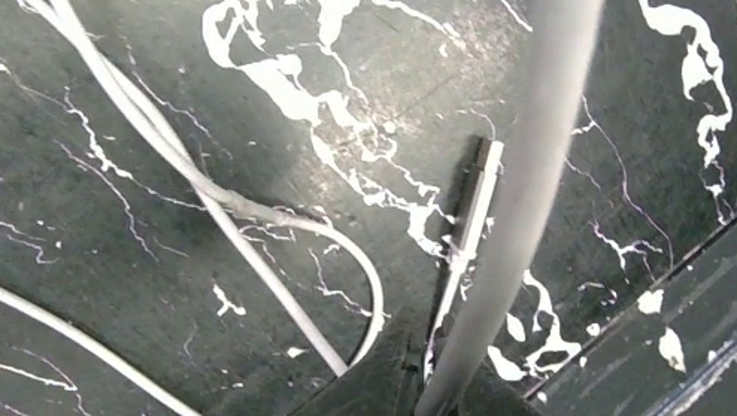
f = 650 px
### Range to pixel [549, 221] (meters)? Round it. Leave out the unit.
0.28

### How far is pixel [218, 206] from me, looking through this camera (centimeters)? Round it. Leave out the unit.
24

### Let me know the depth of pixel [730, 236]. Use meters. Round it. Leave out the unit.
0.31

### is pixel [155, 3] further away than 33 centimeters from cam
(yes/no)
no

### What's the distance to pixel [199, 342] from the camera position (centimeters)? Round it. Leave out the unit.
25

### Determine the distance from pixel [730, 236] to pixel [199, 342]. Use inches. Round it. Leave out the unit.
10

